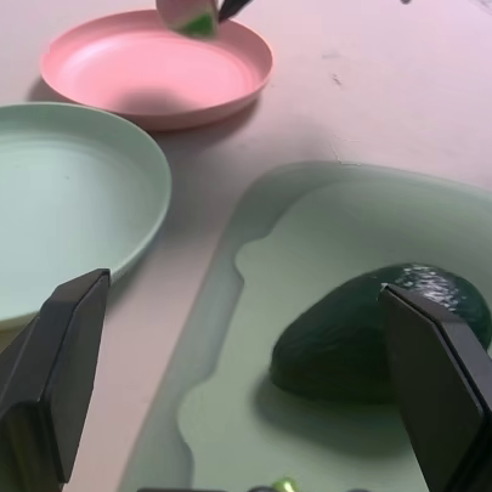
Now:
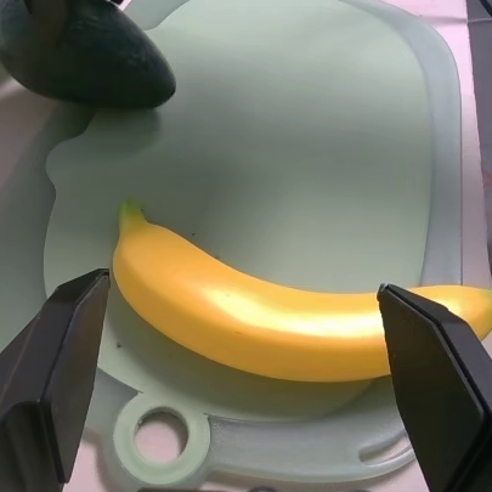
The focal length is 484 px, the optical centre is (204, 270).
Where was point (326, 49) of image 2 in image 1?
[445, 249]
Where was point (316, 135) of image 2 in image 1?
hidden
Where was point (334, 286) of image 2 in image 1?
out of view
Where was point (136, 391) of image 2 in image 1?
out of view
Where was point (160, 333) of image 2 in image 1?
out of view
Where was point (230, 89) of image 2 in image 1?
hidden
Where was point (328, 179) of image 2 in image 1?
hidden
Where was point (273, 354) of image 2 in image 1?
out of view
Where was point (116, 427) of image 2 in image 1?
out of view
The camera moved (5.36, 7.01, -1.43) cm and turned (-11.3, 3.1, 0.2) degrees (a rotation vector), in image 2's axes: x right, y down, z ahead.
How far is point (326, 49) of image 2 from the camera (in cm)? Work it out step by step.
Same point in image 1: (445, 249)
Lens distortion: small
With the camera's turn undone = (445, 249) rotated by (11.3, -3.1, -0.2) degrees = (419, 152)
Shift in y = 152 - 49 = 103 px
Pixels from centre = 152 - 270 = -118 px
Depth = (focal length × move down - pixels from centre × move ahead) / shift = (484 × 7.01 - (-118) × (-1.43)) / 103 = (3392.84 - 168.74) / 103 = 3224.1 / 103 = 31.3 cm
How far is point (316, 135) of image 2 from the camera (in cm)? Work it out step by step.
Same point in image 1: hidden, so can't triangulate
Depth ≈ 26.7 cm
